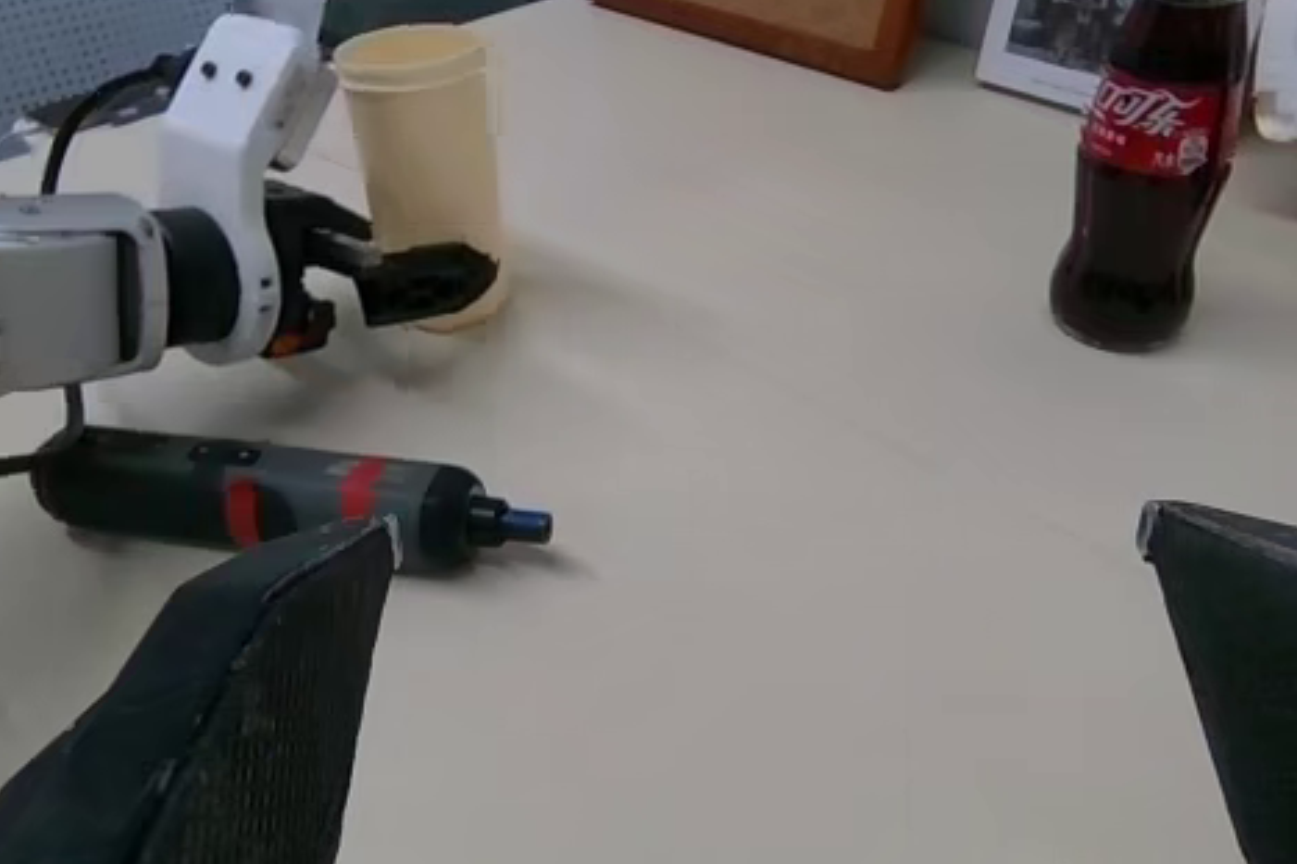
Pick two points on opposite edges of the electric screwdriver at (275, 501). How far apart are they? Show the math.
Real span: about 16.0 cm
Edge pixels: (33, 474), (550, 533)
Span in pixels = sqrt((550 - 33)^2 + (533 - 474)^2) = 520 px
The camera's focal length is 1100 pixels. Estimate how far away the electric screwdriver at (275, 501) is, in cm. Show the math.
Depth = focal length * real span / span in pixels = 1100 * 16.0 / 520 = 33.8 cm
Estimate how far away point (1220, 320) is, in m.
0.443
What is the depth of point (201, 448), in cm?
32.9
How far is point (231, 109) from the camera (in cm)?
35.8
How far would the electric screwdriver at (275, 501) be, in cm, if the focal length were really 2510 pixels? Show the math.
Depth = focal length * real span / span in pixels = 2510 * 16.0 / 520 = 77.2 cm
